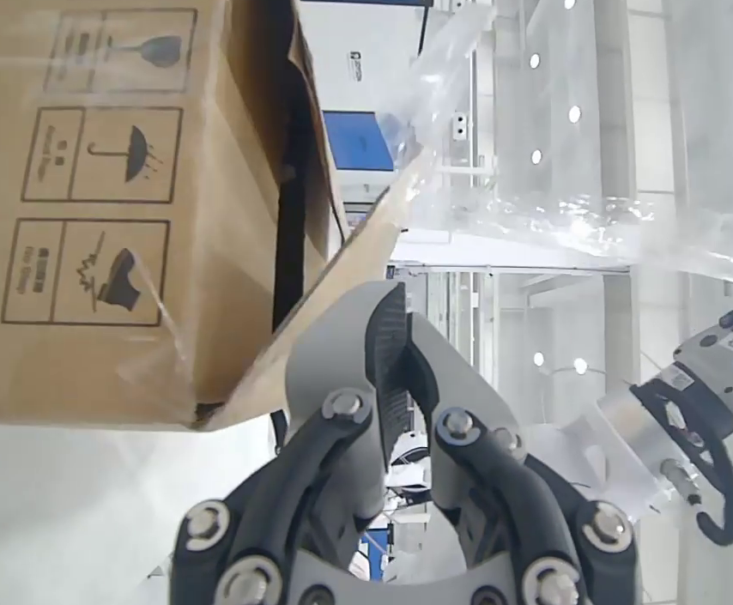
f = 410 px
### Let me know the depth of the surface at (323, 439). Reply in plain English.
From the viewpoint of this photo, the surface at (323, 439) is 8.4 centimetres away.

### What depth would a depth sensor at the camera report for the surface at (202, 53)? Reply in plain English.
The estimated depth of the surface at (202, 53) from the camera is 14.1 centimetres.

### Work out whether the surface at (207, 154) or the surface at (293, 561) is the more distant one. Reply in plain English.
Given the surface at (207, 154) and the surface at (293, 561), the farther one from the lens is the surface at (207, 154).

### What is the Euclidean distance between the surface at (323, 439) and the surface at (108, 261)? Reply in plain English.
As the crow flies, the surface at (323, 439) to the surface at (108, 261) is 9.2 centimetres.

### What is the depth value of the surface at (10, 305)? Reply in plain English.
Measured from the camera, the surface at (10, 305) is 12.8 centimetres away.

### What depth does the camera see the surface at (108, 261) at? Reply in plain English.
By my estimate, the surface at (108, 261) is 12.9 centimetres from the camera.

